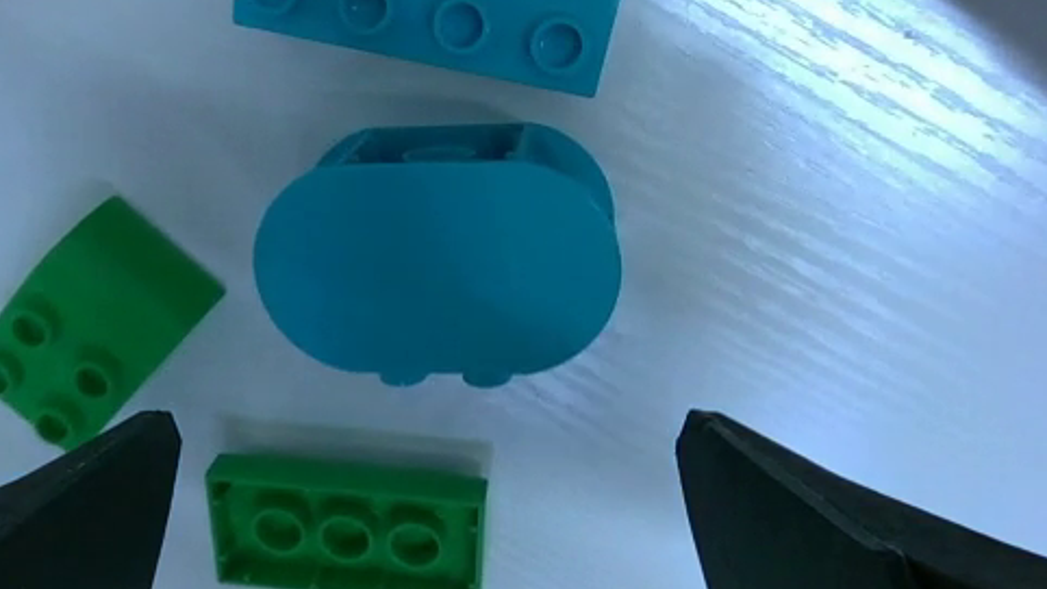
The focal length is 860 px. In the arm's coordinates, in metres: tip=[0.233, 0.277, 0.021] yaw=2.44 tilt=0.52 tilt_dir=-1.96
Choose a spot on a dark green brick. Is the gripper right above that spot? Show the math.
Dark green brick: pixel (303, 524)
Going straight down, the gripper lands at: (456, 348)
Offset right in the image ≈ -0.034 m
Offset up in the image ≈ -0.042 m
Image right, in the arm's axes = (cos(yaw), sin(yaw)) = (cos(2.44), sin(2.44)) = (-0.764, 0.645)
Image up, in the arm's axes = (-sin(yaw), cos(yaw)) = (-0.645, -0.764)
Move = offset right * image right + offset up * image up = -0.034 * (-0.764, 0.645) + (-0.042) * (-0.645, -0.764) = (0.053, 0.010) m
New position = tip + move = (0.233, 0.277) + (0.053, 0.010) = (0.286, 0.287) m
Distance to move = sqrt(0.053^2 + 0.010^2) = 0.054 m
Lined up (within 0.02 m)? 0.054 >= 0.02, so no
